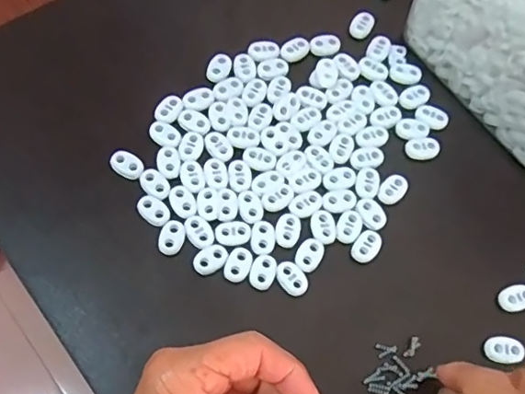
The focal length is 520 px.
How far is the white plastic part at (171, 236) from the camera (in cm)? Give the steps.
Edge pixels: (172, 220), (172, 256)
Actual size ≈ 2.2 cm
Apparent size = 256 − 220 = 36 px
Depth = focal length × actual size ÷ apparent size = 520 × 2.2 ÷ 36 = 31.8 cm
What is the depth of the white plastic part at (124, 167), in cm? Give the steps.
Edge pixels: (111, 155), (142, 173)
Actual size ≈ 2.3 cm
Apparent size = √((142 − 111)² + (173 − 155)²) = 36 px
Depth = focal length × actual size ÷ apparent size = 520 × 2.3 ÷ 36 = 33.2 cm
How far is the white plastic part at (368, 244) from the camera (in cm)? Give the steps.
Edge pixels: (378, 232), (355, 261)
Actual size ≈ 2.3 cm
Apparent size = √((378 − 355)² + (261 − 232)²) = 37 px
Depth = focal length × actual size ÷ apparent size = 520 × 2.3 ÷ 37 = 32.3 cm
